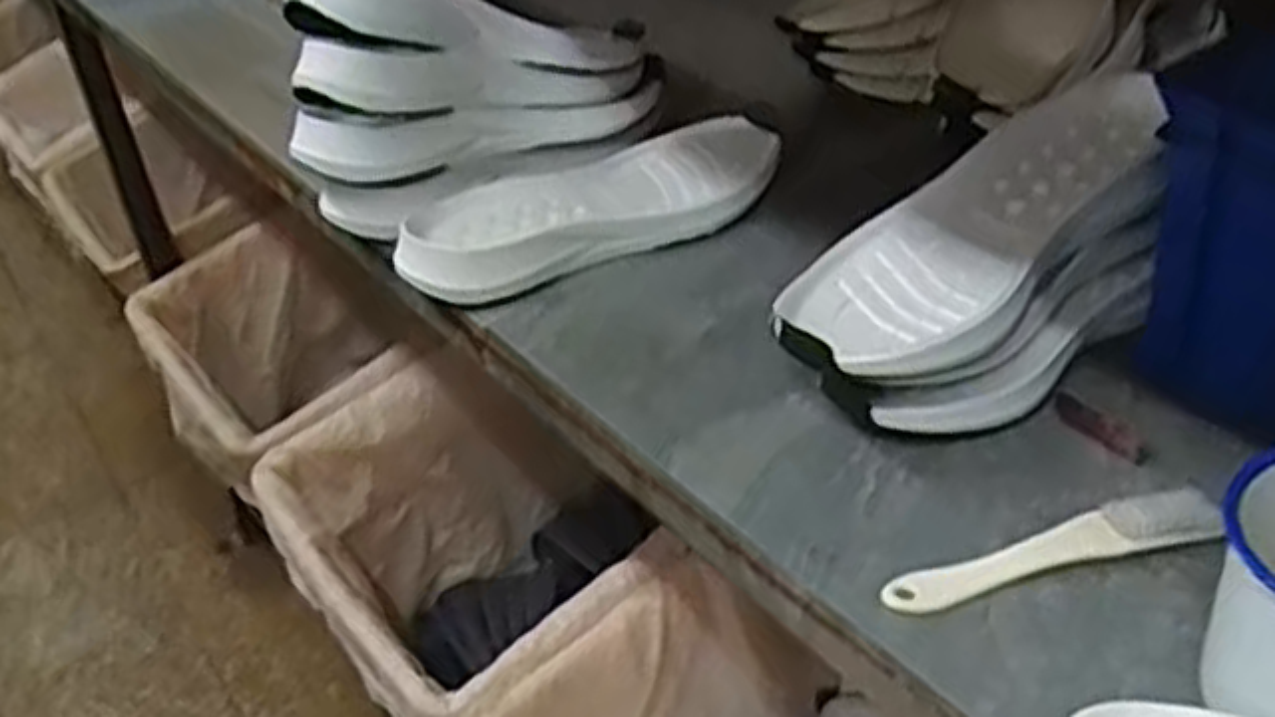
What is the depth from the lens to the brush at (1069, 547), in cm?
58.2
